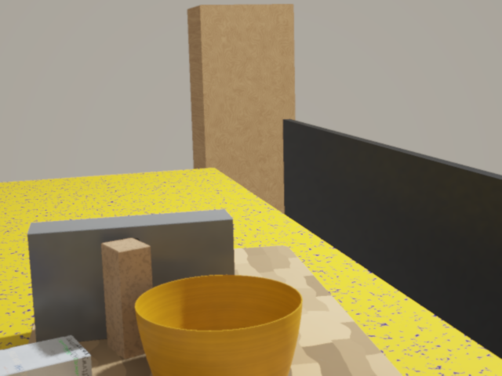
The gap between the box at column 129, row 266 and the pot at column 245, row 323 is 8mm.
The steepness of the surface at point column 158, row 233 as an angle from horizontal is 90°.
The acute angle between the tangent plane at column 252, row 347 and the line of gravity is 8°.
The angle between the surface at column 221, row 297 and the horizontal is 81°.
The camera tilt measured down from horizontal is 11°.
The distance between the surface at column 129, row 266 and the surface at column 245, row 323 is 132mm.
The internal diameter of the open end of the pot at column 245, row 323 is 151mm.
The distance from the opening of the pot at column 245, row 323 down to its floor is 63mm.
